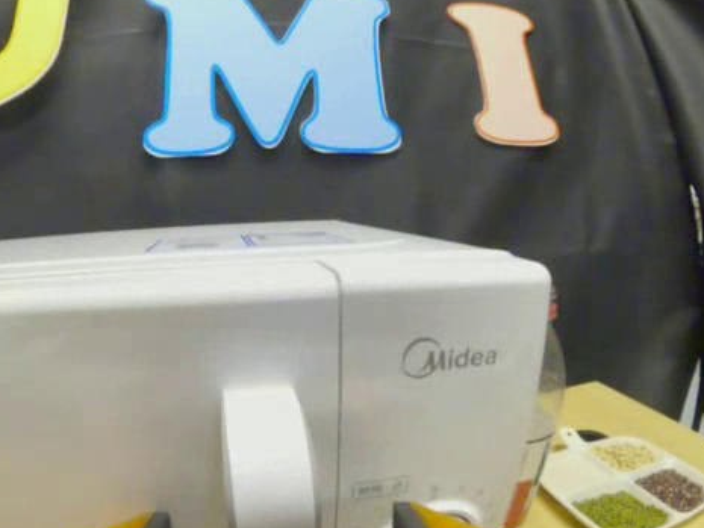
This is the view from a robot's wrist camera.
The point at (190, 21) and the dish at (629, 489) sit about 81.5cm from each other.
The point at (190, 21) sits 57.7cm from the camera.
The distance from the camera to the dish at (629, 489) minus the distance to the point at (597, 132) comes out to -45.1cm.
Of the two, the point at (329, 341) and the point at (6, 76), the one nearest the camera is the point at (329, 341).
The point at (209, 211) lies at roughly 59.1cm from the camera.
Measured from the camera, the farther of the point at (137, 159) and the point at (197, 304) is the point at (137, 159).
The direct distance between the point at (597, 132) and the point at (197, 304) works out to 89.7cm.
